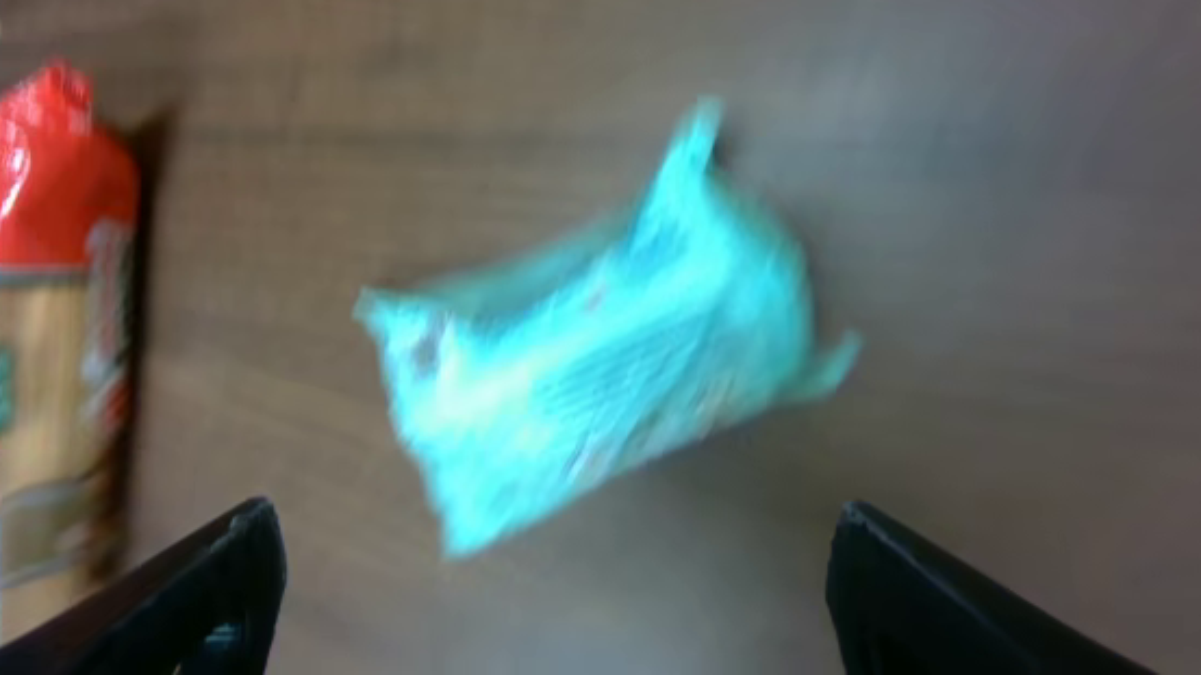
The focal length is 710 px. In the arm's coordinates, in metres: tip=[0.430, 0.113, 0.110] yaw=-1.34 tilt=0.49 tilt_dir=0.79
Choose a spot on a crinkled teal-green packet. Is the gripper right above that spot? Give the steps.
Crinkled teal-green packet: pixel (574, 357)
Spot straight below the gripper: (652, 405)
Error right in the picture ≈ -0.021 m
Error up in the picture ≈ 0.012 m
Picture right, in the arm's axes = (cos(yaw), sin(yaw)) = (cos(-1.34), sin(-1.34)) = (0.229, -0.973)
Picture up, in the arm's axes = (-sin(yaw), cos(yaw)) = (0.973, 0.229)
Move = error right * picture right + error up * picture up = -0.021 * (0.229, -0.973) + 0.012 * (0.973, 0.229) = (0.007, 0.023) m
Target = tip + move = (0.430, 0.113) + (0.007, 0.023) = (0.437, 0.136) m
Distance to move = sqrt(0.007^2 + 0.023^2) = 0.024 m
Lined up (within 0.02 m)? 0.024 >= 0.02, so no
